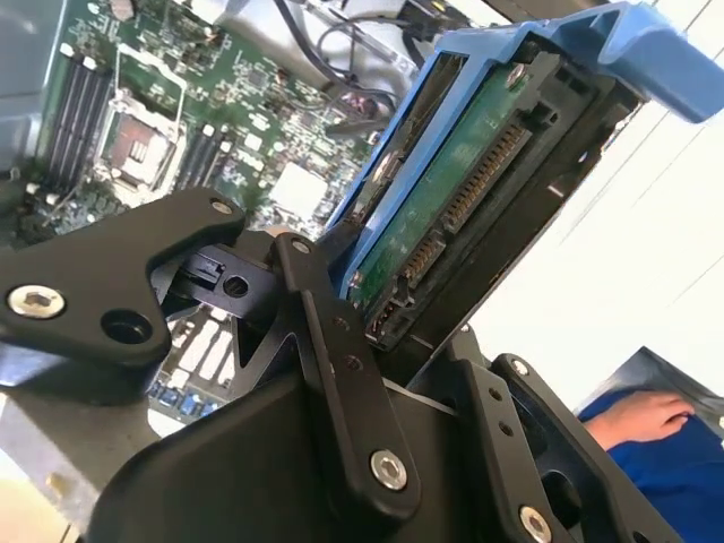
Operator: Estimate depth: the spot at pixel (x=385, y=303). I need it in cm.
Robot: About 11.3cm.
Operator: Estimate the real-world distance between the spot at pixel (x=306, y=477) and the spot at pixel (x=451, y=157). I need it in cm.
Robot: The distance is about 8.1cm.
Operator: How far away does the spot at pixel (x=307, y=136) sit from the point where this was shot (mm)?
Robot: Its depth is about 442mm.
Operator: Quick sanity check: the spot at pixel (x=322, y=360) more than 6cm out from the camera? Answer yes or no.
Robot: Yes.
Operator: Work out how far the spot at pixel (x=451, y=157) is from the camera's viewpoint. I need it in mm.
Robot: 113mm from the camera.
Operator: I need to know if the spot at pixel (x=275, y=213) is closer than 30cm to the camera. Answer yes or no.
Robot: No.
